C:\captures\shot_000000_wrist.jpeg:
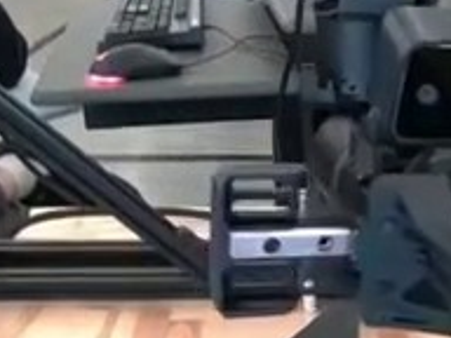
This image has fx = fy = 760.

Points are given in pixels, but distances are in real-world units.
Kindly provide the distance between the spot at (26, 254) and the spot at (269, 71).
Roughly 45.7 centimeters
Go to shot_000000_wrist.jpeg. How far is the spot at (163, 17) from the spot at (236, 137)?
Roughly 204.9 centimeters
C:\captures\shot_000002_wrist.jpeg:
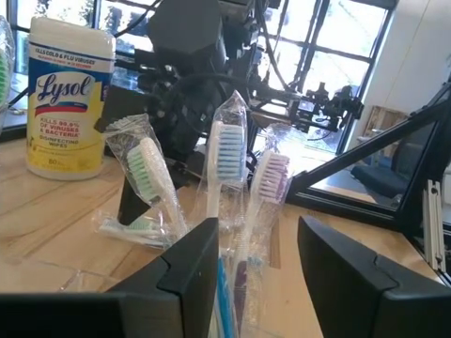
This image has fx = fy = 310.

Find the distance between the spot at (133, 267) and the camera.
Roughly 30.2 centimeters
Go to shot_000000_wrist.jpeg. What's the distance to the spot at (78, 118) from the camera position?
Roughly 104.3 centimeters
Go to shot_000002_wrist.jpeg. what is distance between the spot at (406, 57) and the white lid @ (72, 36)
Roughly 468.0 centimeters
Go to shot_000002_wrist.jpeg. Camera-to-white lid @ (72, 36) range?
Roughly 38.9 centimeters
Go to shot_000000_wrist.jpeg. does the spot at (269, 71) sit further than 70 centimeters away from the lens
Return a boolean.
True
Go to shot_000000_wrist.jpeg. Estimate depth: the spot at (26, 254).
Roughly 75.3 centimeters
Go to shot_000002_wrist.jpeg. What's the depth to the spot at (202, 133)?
Roughly 32.9 centimeters
